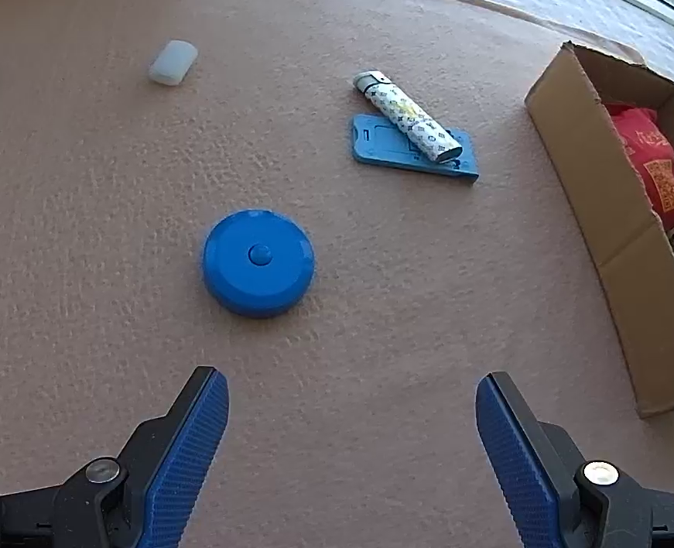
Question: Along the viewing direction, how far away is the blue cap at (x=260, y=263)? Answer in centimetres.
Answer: 20.6 centimetres

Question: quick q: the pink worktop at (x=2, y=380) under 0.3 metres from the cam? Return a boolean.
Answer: true

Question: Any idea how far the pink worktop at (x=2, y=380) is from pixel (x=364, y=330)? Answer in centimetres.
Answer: 16.6 centimetres

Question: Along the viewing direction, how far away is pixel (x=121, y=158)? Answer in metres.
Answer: 0.225 metres

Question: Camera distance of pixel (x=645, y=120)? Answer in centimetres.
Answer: 29.8 centimetres

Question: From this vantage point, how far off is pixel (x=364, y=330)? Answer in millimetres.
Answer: 219 millimetres

